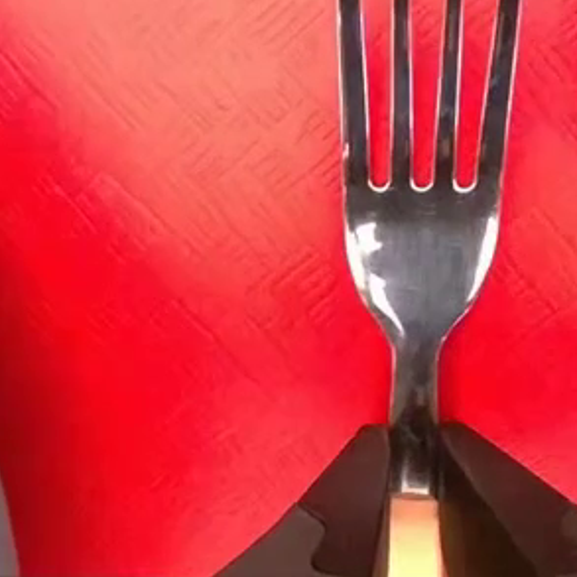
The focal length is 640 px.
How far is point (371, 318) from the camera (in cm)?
10.3
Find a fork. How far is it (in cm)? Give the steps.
Pixel: (420, 235)
Edges: (345, 239), (495, 239)
Apparent size = 495 - 345 = 150 px
True size ≈ 2.3 cm
Distance from the camera = focal length * true size / apparent size = 640 * 2.3 / 150 = 9.8 cm
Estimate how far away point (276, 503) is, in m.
0.12
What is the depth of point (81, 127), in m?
0.10
